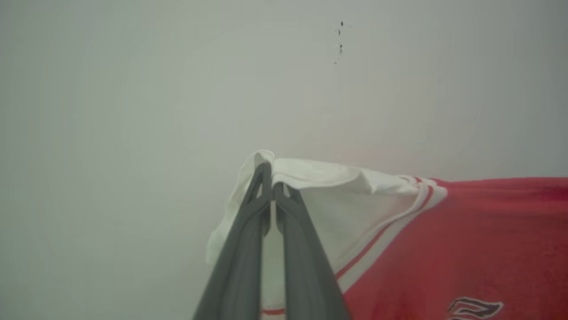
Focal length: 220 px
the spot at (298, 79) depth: 32 cm
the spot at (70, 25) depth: 26 cm
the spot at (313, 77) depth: 33 cm
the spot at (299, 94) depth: 33 cm
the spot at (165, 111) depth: 30 cm
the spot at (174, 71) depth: 29 cm
